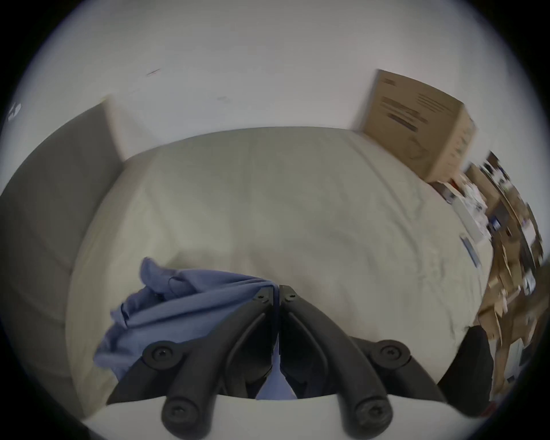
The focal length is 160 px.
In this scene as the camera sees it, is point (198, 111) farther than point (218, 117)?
No

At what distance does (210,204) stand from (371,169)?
59.8cm

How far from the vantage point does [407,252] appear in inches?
12.50

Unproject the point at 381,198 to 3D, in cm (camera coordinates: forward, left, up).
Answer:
(44.2, -33.4, 7.0)

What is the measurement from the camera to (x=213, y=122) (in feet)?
2.26

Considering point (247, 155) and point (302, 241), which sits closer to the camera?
point (302, 241)

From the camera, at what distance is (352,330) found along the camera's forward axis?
216 millimetres

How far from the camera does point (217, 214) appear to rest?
36.4cm

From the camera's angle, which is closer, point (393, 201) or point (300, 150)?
point (393, 201)

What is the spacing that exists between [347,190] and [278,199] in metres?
0.21

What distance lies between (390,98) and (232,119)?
0.94 metres

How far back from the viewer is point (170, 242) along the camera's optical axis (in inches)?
12.05

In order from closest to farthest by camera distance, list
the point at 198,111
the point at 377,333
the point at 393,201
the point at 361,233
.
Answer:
1. the point at 377,333
2. the point at 361,233
3. the point at 393,201
4. the point at 198,111

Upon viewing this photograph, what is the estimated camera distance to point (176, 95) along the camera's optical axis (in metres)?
0.51

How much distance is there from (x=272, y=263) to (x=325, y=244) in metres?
0.12

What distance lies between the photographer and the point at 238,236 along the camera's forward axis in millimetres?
327

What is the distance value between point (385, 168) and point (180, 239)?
0.79 m

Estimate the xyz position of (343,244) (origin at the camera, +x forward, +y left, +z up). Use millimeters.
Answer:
(328, -145, -51)

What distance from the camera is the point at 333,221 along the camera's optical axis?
14.51 inches

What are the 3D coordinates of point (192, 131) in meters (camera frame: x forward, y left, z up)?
(0.677, 0.422, 0.456)

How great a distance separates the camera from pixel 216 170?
1.572 feet

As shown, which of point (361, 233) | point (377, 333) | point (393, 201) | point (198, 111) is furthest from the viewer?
point (198, 111)

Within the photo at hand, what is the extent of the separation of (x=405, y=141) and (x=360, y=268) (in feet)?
2.82
